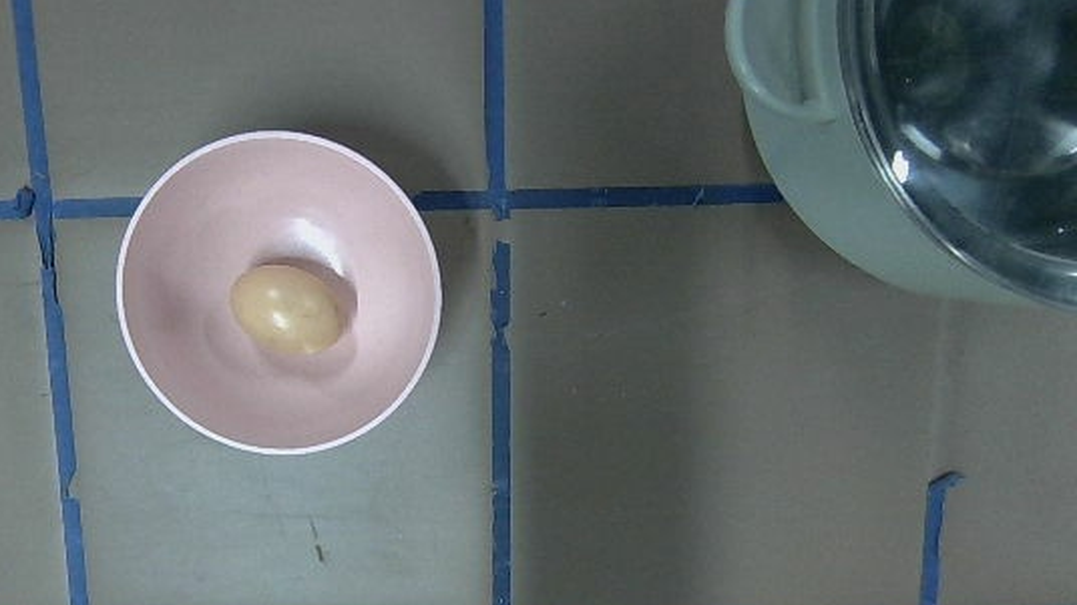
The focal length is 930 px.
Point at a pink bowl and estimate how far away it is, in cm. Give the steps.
Pixel: (254, 199)
Edge pixels: (117, 293), (441, 293)
Span in the image = 441 − 117 = 324 px
True span ≈ 14.8 cm
Depth = focal length × true span / span in the image = 930 × 14.8 / 324 = 42.5 cm
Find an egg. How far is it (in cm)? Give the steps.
Pixel: (284, 306)
Edge pixels: (263, 265), (308, 355)
Span in the image = √((308 − 263)² + (355 − 265)²) = 101 px
True span ≈ 5.0 cm
Depth = focal length × true span / span in the image = 930 × 5.0 / 101 = 46.0 cm
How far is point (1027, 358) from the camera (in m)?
0.50
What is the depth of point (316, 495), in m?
0.52
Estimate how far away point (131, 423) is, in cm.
51.3
